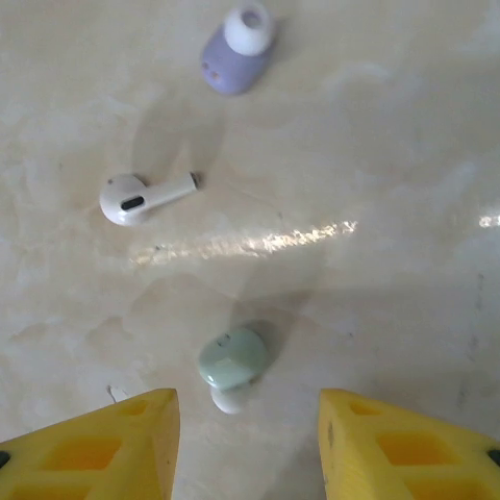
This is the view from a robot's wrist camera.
If the mint-green earbud @ (232, 359) drifted to the right in the image and the white earbud @ (144, 196) didn't move, would the two get closer horizontally? No.
Is less or more of the white earbud @ (144, 196) found on the photo's left half than on its right half? More.
